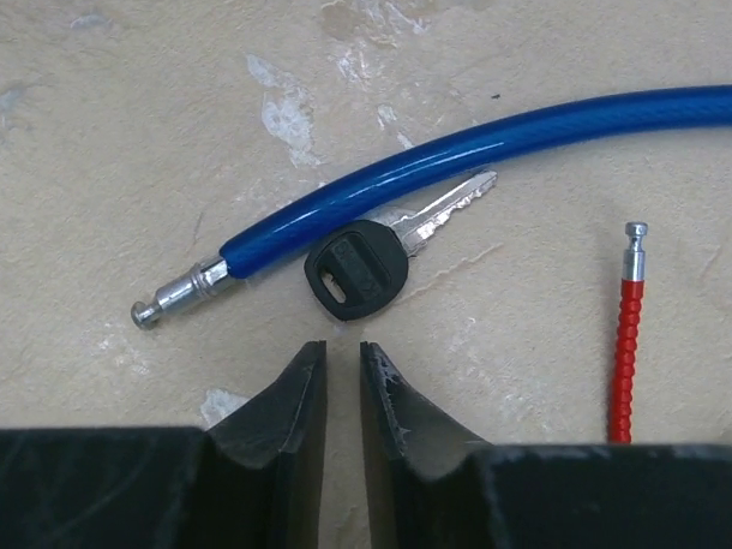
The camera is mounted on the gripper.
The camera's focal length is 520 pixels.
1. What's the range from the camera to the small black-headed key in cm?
14.9
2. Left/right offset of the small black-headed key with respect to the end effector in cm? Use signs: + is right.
0.4
